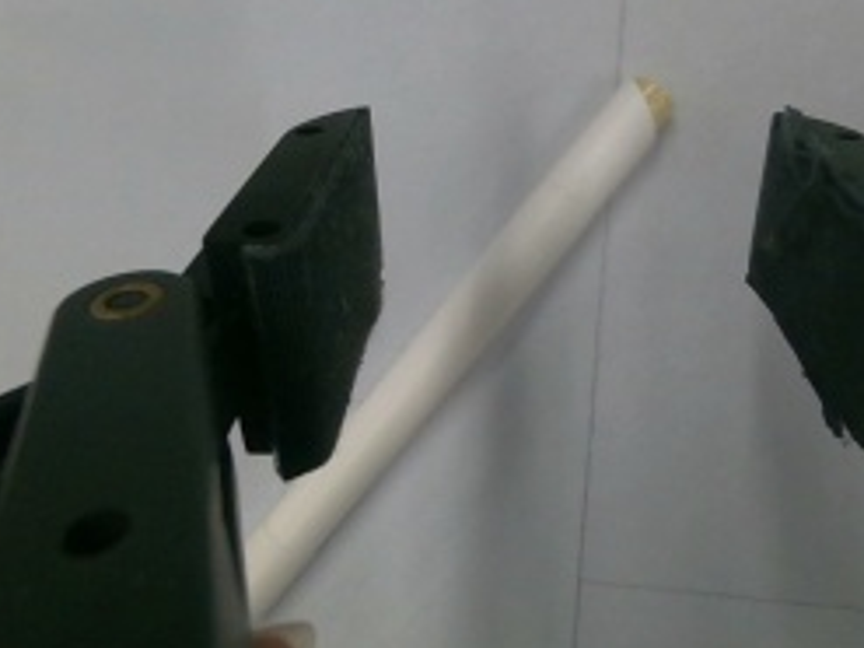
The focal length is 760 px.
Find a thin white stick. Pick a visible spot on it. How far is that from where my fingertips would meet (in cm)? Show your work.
Where the fingertips would meet: pixel (550, 208), depth: about 10.8 cm
Thin white stick: pixel (512, 243), depth: about 15.4 cm
Ahead = object depth - fingertip depth = 15.4 - 10.8 = 4.6 cm
Right of the fingertips: about -0.6 cm
Down from the fingertips: about 0.5 cm
Total distance = sqrt(ahead^2 + right^2 + down^2) = sqrt(4.6^2 + (-0.6)^2 + 0.5^2) = 4.7 cm
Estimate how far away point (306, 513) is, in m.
0.154
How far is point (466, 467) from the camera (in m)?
0.162
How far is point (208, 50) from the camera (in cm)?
17.0
